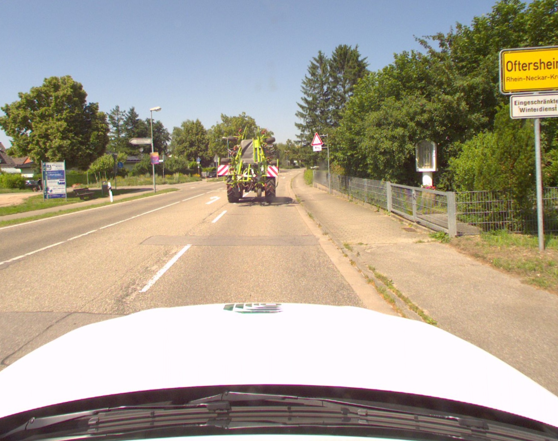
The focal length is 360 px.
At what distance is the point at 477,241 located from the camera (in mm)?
6604

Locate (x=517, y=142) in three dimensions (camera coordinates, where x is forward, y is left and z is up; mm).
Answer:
(7001, -4465, 1487)

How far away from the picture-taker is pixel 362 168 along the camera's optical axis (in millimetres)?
14287

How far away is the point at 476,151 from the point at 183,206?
11617mm

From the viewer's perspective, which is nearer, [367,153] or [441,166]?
[441,166]

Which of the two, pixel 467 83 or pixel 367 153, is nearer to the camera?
pixel 467 83

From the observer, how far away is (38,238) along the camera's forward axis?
8.31m

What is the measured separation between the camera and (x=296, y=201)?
57.9ft

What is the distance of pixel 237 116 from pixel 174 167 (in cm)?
1540

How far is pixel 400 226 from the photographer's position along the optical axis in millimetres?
9316

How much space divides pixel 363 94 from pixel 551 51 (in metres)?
8.45

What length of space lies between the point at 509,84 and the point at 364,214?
6.40m

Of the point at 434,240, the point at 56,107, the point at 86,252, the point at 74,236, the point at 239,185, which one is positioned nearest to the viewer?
the point at 86,252

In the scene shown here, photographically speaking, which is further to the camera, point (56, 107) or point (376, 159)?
point (56, 107)

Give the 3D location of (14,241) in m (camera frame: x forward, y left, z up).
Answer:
(7.99, 6.20, -0.50)

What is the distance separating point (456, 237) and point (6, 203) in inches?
1075

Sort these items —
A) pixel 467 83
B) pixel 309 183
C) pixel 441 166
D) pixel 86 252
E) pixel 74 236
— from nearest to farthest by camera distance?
pixel 86 252
pixel 74 236
pixel 467 83
pixel 441 166
pixel 309 183

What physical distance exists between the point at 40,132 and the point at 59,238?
67.3 feet

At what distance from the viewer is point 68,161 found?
25547mm

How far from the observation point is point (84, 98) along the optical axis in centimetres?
2757

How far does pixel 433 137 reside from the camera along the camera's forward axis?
35.3 feet

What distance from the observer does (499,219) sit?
7497mm

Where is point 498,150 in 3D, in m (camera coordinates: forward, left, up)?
(7.12, -4.19, 1.35)
